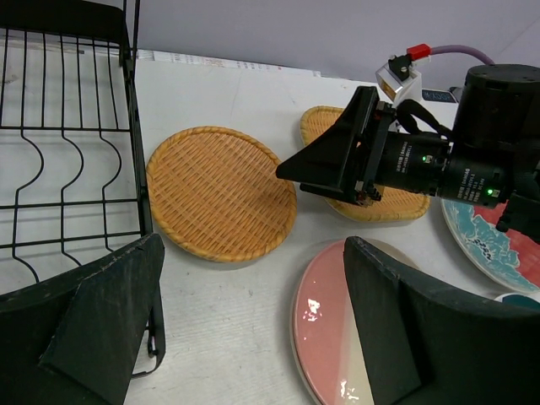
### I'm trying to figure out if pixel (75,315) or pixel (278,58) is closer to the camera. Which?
That would be pixel (75,315).

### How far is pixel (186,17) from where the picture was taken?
Its depth is about 46.9cm.

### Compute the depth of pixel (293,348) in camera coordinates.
I'd say 32.5cm.

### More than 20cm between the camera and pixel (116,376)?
No

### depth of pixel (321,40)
Its depth is about 56.6cm.

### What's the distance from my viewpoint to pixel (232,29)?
Roughly 50.4cm.

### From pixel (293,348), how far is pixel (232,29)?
About 45.6cm, straight-line.

